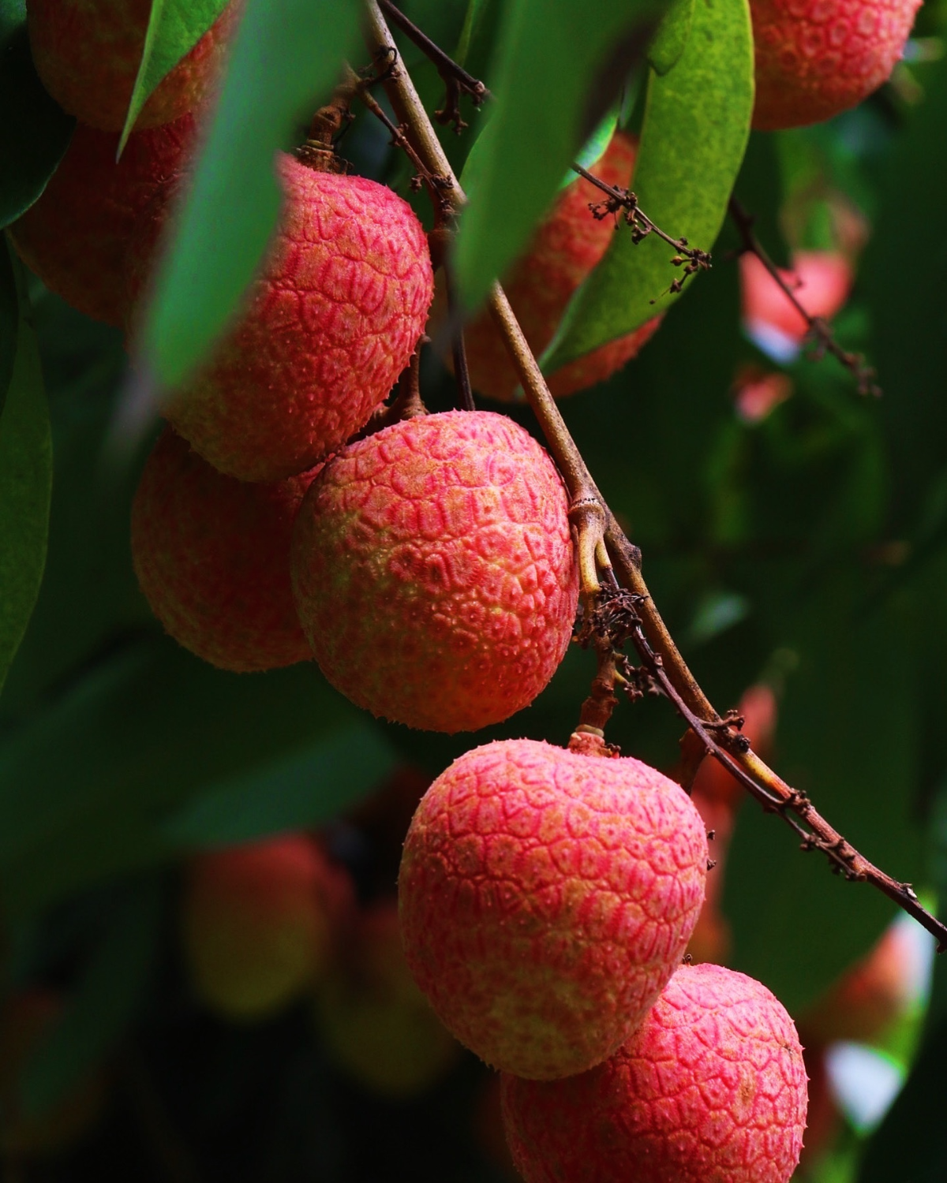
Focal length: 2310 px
Question: How much jaw opening does the red lychee fruit @ column 549, row 901 require (inches)?
Answer: 1.3

Question: what is distance of the red lychee fruit @ column 549, row 901 to the camera
(in inches)
Answer: 9.0

